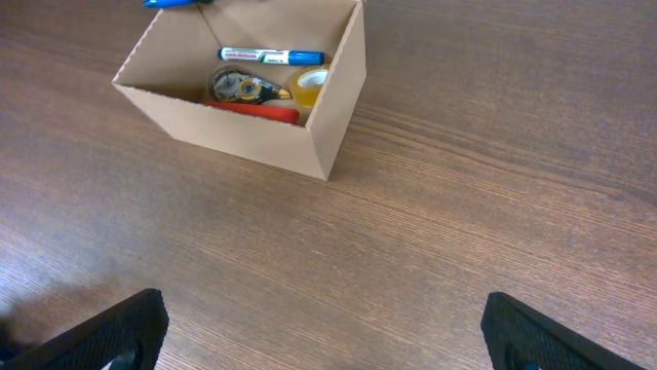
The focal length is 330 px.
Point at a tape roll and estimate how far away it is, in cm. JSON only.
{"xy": [306, 81], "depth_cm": 36.2}
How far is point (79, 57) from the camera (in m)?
0.461
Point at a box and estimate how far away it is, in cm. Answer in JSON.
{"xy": [160, 80], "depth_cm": 33.6}
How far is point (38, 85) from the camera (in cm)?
45.2
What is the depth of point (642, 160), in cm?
30.1
